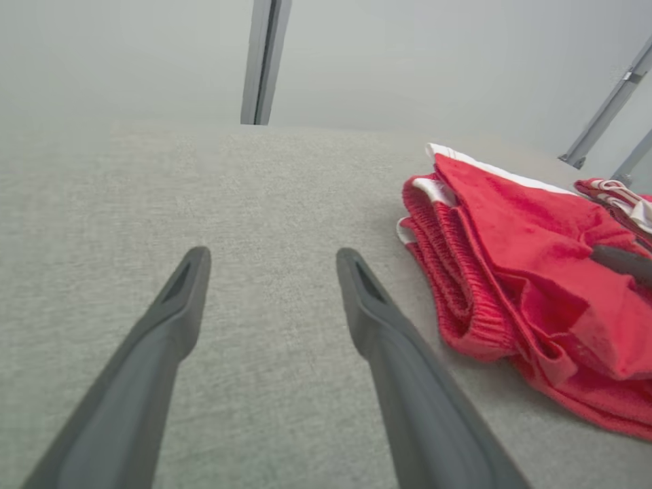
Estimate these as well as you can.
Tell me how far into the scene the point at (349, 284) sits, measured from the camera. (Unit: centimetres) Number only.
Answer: 9.2
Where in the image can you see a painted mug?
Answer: no painted mug in view
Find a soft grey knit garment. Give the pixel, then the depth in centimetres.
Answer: not in frame
